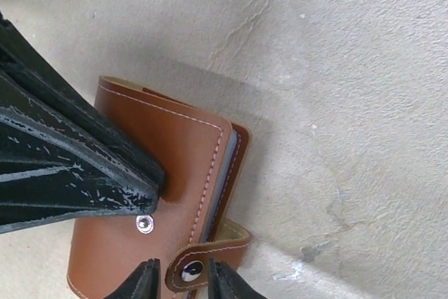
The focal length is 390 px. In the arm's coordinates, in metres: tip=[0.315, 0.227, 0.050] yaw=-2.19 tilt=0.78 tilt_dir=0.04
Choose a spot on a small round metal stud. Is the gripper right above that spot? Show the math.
Small round metal stud: pixel (195, 267)
Spot straight below the gripper: (191, 247)
Offset right in the picture ≈ 0.000 m
Offset up in the picture ≈ -0.009 m
Picture right, in the arm's axes = (cos(yaw), sin(yaw)) = (cos(-2.19), sin(-2.19)) = (-0.580, -0.814)
Picture up, in the arm's axes = (-sin(yaw), cos(yaw)) = (0.814, -0.580)
Move = offset right · picture right + offset up · picture up = 0.000 · (-0.580, -0.814) + (-0.009) · (0.814, -0.580) = (-0.007, 0.005) m
New position = tip + move = (0.315, 0.227) + (-0.007, 0.005) = (0.308, 0.232) m
Length of the move = √((-0.007)² + 0.005²) = 0.009 m
Lined up (within 0.02 m)? 0.009 < 0.02, so yes
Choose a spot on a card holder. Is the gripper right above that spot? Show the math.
Card holder: pixel (197, 144)
Spot straight below the gripper: (191, 247)
Offset right in the picture ≈ -0.001 m
Offset up in the picture ≈ 0.040 m
Picture right, in the arm's axes = (cos(yaw), sin(yaw)) = (cos(-2.19), sin(-2.19)) = (-0.580, -0.814)
Picture up, in the arm's axes = (-sin(yaw), cos(yaw)) = (0.814, -0.580)
Move = offset right · picture right + offset up · picture up = -0.001 · (-0.580, -0.814) + 0.040 · (0.814, -0.580) = (0.033, -0.022) m
New position = tip + move = (0.315, 0.227) + (0.033, -0.022) = (0.348, 0.205) m
Length of the move = √(0.033² + (-0.022)²) = 0.040 m
Lined up (within 0.02 m)? 0.040 ≥ 0.02, so no
